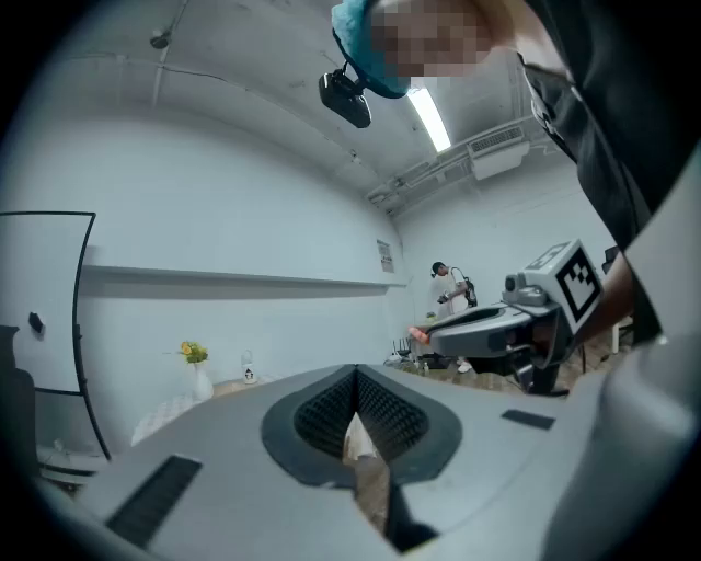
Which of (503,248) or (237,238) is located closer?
(237,238)

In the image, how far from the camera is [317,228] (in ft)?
5.524

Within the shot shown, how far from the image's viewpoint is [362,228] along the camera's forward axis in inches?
92.63

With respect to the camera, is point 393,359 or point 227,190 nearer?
point 227,190

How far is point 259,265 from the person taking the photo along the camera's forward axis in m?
1.137

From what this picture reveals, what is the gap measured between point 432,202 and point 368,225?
147.6 centimetres

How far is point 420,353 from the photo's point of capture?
2803 millimetres

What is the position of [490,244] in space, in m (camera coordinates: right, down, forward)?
(2.250, -0.592, 2.206)

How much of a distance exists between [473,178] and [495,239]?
1220mm

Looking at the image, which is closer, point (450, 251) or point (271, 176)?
point (271, 176)

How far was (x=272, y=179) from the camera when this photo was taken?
1.385 metres

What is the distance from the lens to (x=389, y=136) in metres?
1.784

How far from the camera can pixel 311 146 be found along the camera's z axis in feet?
5.527

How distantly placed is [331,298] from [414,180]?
2.432 meters

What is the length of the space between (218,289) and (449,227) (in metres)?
3.327

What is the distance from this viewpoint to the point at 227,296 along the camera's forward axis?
1.032 meters

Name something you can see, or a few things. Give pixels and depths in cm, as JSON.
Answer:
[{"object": "person", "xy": [451, 286], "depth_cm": 251.0}]

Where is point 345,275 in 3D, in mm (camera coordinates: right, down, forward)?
(-73, -61, 1821)
